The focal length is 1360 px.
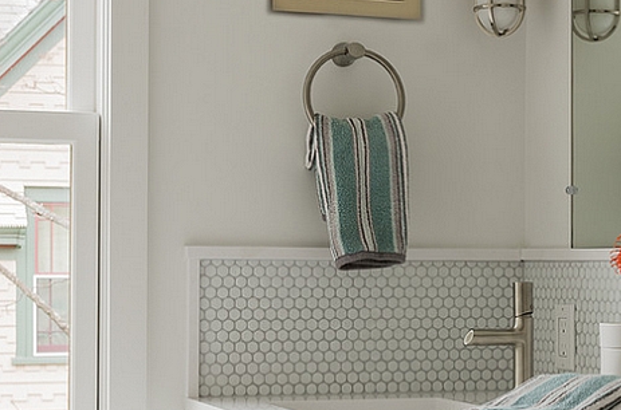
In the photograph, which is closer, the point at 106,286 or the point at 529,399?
the point at 529,399

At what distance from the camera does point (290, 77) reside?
2.65 m

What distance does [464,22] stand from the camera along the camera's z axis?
8.99ft

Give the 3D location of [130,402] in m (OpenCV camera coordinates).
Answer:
(-0.33, 0.37, 2.54)

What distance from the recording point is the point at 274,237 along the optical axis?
103 inches

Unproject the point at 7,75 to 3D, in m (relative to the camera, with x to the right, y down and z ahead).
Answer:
(-0.57, -0.24, 2.62)

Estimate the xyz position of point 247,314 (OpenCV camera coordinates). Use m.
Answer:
(-0.12, 0.21, 2.59)

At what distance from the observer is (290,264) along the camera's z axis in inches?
103

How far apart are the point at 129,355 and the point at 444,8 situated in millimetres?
923

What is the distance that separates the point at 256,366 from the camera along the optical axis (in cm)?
259

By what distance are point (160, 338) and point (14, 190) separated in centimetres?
39

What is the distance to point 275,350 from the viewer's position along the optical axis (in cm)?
260

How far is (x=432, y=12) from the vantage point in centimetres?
272

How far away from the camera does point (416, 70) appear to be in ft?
8.88

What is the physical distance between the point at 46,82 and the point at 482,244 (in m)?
0.90

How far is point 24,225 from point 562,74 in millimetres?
1056

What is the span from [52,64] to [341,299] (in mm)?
708

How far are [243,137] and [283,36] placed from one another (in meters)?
0.21

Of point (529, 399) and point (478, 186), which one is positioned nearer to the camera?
point (529, 399)

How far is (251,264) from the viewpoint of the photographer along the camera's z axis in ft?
8.50
